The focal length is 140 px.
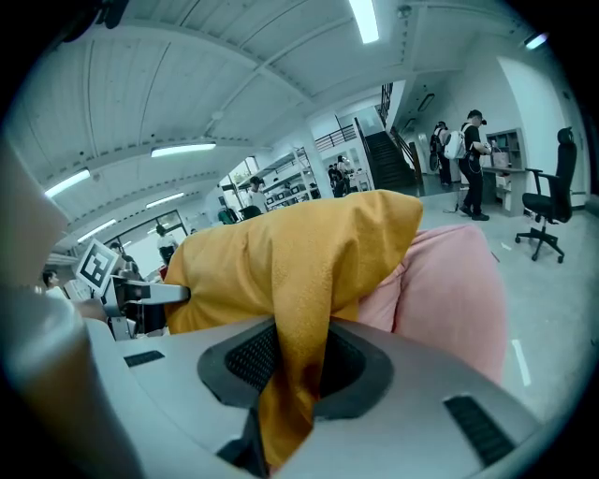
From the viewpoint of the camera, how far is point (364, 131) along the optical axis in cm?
631.0

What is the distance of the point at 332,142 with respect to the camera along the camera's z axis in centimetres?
684.9

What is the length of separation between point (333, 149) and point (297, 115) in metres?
5.61

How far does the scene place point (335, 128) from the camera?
649.6cm

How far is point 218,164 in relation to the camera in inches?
139.67

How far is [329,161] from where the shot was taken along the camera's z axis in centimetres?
745.9

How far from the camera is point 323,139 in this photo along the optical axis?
22.705 ft

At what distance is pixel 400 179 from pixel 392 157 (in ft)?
4.55

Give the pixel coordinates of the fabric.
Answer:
(300,280)

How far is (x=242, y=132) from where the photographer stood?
8.519 ft

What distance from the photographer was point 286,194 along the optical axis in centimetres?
308.5

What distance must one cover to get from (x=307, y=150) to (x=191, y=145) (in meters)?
2.23

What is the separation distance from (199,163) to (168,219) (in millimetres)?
3008

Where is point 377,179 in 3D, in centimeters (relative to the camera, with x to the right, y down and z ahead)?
(274.5, -226.6, 442.9)

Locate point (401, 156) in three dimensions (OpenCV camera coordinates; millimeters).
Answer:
(3962, -3366, 4326)
